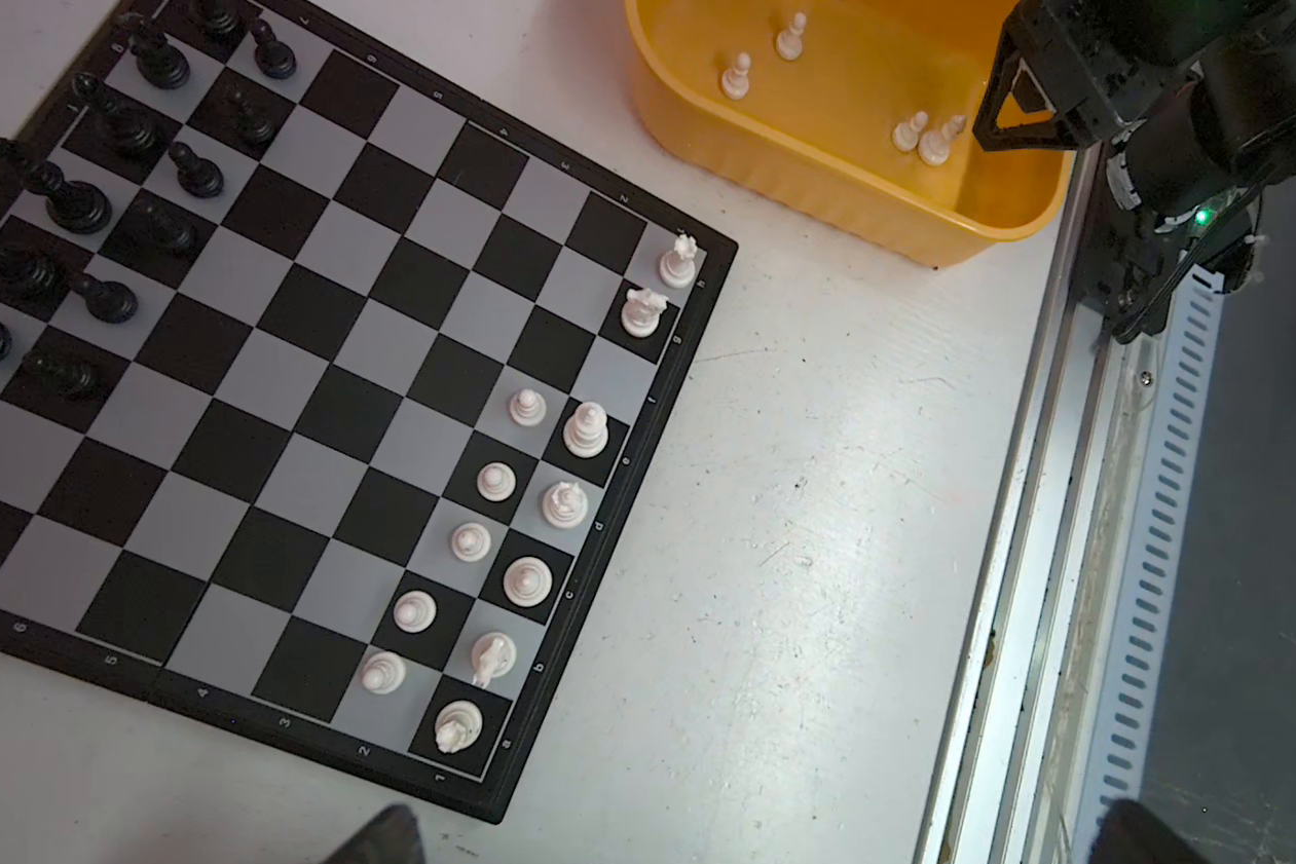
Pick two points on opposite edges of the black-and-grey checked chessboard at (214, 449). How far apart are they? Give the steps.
Physical size ≈ 28.2 cm
Edge pixels: (116, 690), (381, 45)
Size in pixels = √((381 - 116)² + (690 - 45)²) = 697 px
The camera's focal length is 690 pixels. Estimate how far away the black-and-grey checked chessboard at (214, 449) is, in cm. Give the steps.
Depth = focal length × physical size / size in pixels = 690 × 28.2 / 697 = 27.9 cm
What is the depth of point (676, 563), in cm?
34.7
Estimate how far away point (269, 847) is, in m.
0.28
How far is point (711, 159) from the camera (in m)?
0.36
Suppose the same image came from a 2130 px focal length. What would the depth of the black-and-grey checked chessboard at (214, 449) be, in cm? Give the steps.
Depth = focal length × physical size / size in pixels = 2130 × 28.2 / 697 = 86.2 cm
